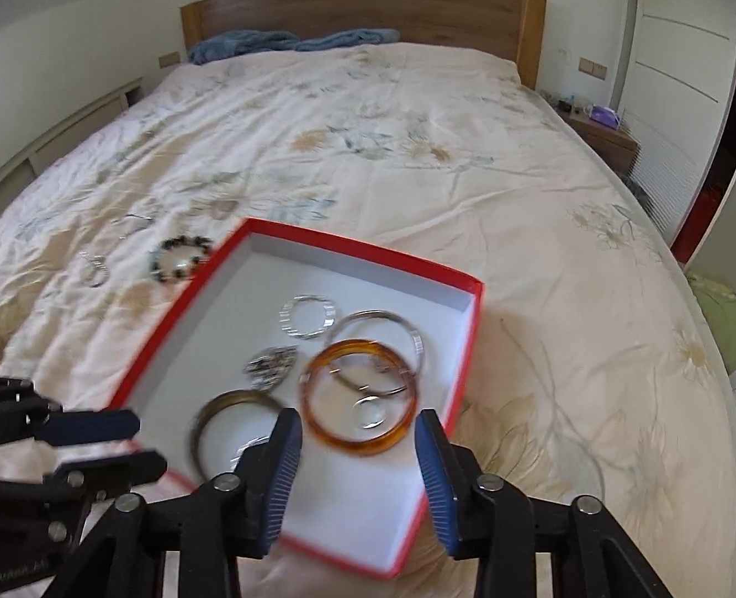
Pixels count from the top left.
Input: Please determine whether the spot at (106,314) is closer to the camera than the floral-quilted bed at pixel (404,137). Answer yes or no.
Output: yes
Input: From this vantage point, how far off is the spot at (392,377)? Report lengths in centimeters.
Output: 22.8 cm or so.
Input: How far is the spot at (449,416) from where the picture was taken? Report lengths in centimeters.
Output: Around 18.4 cm.
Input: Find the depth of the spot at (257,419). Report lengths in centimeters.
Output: Depth: 20.6 cm.
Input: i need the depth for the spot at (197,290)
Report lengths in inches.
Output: Estimated at 9.6 in.
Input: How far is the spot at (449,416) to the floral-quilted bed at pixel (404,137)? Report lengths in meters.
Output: Looks like 0.457 m.
